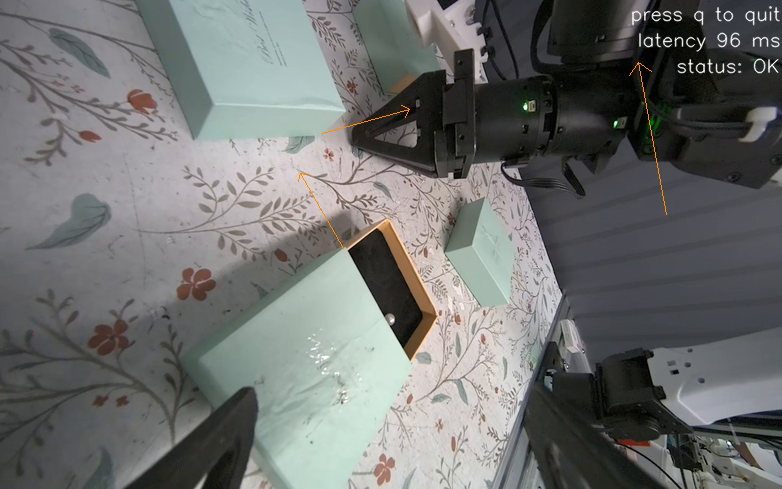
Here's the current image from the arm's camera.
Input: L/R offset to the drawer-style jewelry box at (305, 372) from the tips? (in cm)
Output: Left: 4.1 cm.
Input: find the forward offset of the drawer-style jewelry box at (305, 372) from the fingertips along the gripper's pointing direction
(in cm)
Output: 2.9 cm.
